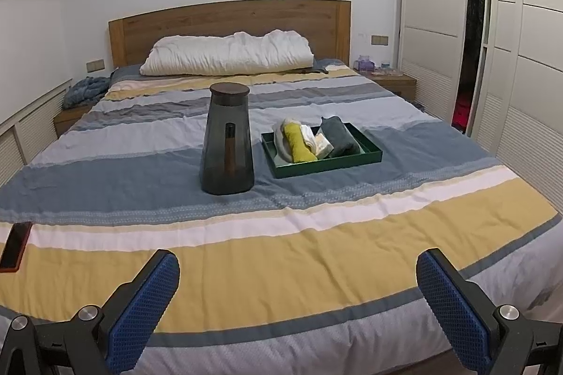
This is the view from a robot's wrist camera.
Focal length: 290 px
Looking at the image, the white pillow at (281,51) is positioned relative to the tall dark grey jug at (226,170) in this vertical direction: up.
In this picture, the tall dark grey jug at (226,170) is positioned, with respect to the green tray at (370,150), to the left.
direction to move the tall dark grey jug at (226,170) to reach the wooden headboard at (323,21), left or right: right
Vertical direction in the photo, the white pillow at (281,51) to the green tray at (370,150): down.
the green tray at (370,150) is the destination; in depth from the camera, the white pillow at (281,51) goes closer
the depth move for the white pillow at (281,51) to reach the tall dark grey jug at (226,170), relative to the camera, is closer
